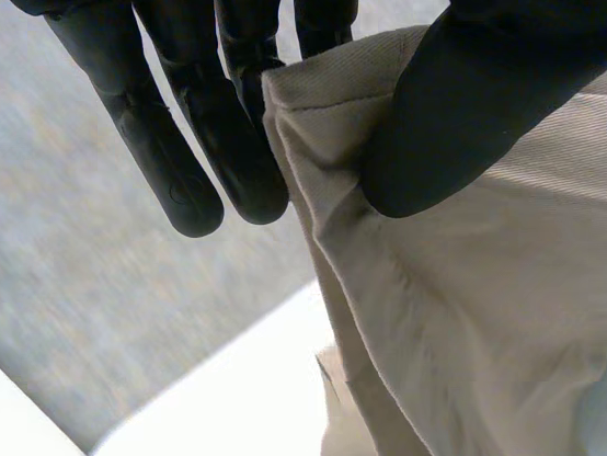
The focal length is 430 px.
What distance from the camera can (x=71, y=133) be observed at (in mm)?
643

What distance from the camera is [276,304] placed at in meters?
0.776

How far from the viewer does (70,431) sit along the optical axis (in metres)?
0.698

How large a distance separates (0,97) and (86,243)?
0.780ft

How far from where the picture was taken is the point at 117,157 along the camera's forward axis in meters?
0.666

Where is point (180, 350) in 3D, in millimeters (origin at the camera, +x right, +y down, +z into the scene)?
(-211, 209, 737)

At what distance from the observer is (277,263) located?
0.768 metres

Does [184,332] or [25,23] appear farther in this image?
[184,332]

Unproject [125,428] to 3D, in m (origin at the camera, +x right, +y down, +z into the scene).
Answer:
(-0.290, 0.327, 0.700)

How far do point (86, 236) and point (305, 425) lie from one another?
0.436 m

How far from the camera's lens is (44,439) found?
0.636 meters

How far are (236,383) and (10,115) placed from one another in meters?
0.509

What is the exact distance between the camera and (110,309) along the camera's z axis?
0.694 meters

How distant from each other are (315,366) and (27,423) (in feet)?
1.413

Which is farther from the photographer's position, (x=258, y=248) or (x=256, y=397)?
(x=258, y=248)

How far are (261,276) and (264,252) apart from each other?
0.043 meters

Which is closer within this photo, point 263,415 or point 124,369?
point 263,415

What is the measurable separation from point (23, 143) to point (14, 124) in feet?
0.091

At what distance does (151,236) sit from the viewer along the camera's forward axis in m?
0.697

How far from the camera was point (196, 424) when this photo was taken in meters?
0.609

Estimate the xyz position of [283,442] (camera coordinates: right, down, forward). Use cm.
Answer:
(-2.3, 24.9, 49.7)
